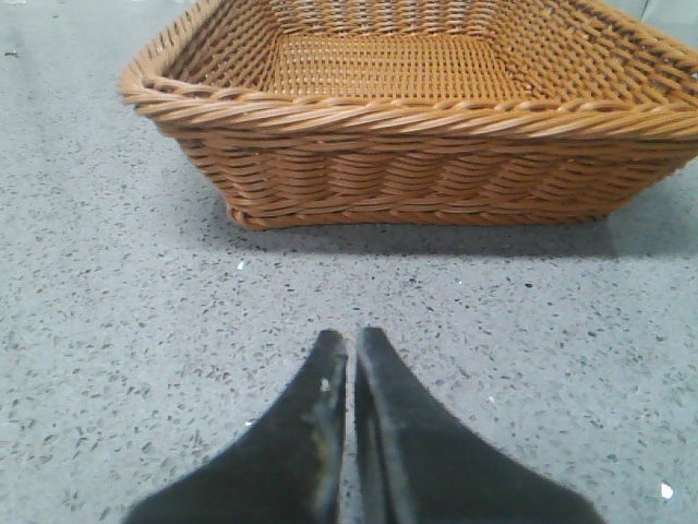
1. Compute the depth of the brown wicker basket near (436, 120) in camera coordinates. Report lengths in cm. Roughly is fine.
18 centimeters.
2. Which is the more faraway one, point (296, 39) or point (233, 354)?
Point (296, 39).
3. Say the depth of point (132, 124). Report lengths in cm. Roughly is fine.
32 centimeters.
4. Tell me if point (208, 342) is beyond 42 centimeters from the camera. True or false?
False.
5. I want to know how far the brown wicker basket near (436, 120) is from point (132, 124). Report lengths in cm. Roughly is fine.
22 centimeters.
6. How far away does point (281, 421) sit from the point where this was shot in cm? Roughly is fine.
7 centimeters.
